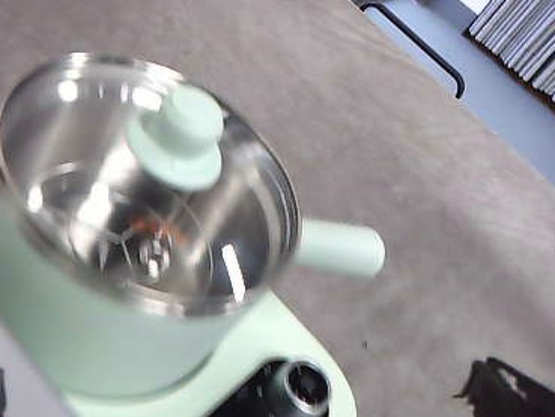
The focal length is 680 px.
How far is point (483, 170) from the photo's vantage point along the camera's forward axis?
840mm

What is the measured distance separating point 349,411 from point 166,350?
0.496ft

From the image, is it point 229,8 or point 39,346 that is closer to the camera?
point 39,346

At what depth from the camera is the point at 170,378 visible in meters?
0.352

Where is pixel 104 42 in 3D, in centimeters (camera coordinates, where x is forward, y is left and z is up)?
(62.7, 16.0, 15.3)

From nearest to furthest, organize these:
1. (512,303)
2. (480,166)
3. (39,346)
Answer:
(39,346) < (512,303) < (480,166)

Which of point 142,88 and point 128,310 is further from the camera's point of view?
point 142,88

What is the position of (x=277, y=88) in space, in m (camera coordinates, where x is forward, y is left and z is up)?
(0.729, 0.000, 0.128)

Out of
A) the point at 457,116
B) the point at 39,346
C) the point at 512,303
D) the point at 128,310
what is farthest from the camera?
the point at 457,116

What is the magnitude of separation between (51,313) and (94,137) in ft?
0.307

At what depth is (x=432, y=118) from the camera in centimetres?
86.5

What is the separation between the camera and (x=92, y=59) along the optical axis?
1.173ft

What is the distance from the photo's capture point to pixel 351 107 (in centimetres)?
78.1

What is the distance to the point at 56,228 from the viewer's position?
11.07 inches

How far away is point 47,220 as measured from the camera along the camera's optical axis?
28.3 cm

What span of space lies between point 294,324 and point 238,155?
0.133 meters

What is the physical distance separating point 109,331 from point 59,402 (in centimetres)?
4.8

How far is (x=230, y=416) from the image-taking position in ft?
1.204

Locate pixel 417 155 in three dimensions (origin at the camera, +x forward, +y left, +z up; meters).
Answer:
(0.786, -0.158, 0.060)

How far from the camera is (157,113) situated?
0.316 metres

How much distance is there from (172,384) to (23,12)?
0.391 meters

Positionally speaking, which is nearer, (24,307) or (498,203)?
(24,307)

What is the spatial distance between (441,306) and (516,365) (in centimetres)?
8.3
